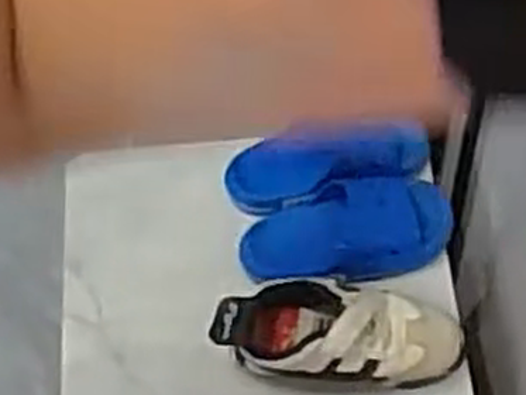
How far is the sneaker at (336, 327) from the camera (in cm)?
81.9
